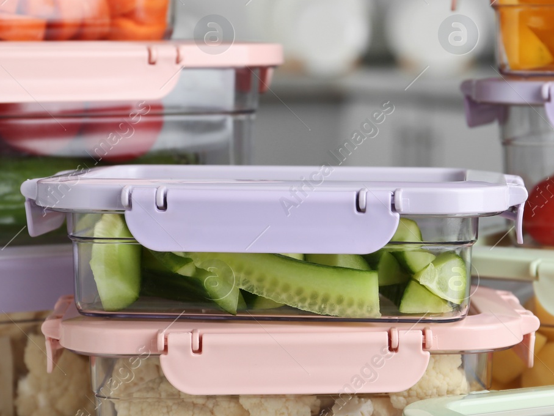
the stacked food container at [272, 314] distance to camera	57.8 centimeters
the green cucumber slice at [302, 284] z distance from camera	57.0 centimeters
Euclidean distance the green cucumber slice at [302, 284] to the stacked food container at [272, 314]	1.9 centimeters
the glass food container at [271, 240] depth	55.5 centimeters
